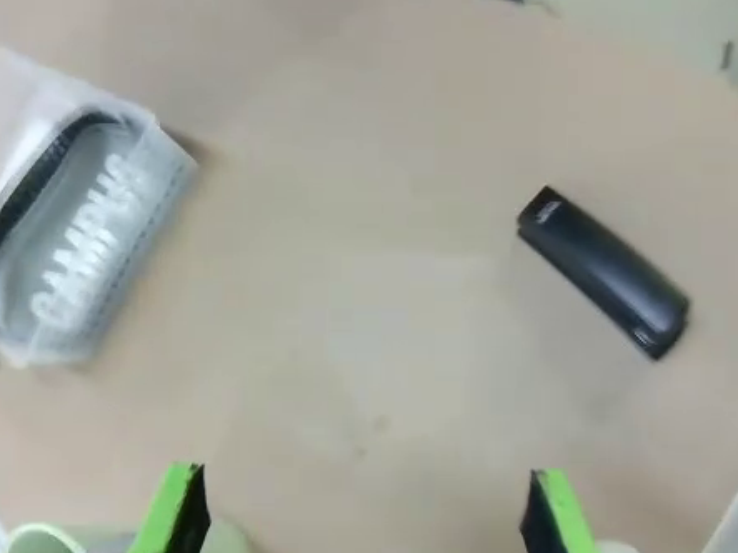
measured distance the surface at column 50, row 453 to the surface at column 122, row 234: 21 centimetres
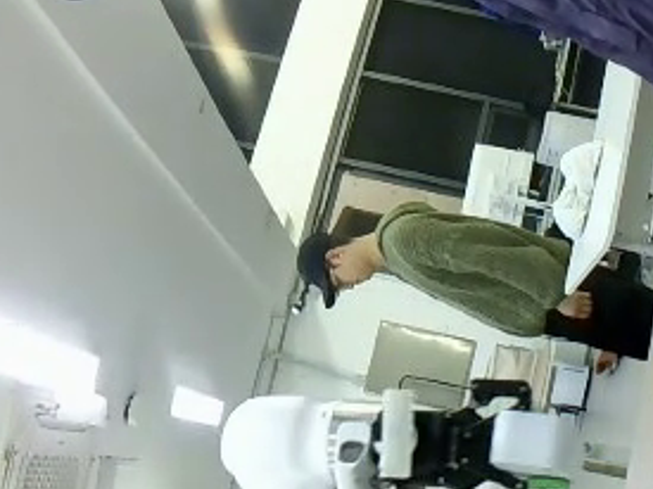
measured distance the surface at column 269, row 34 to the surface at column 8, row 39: 289 centimetres
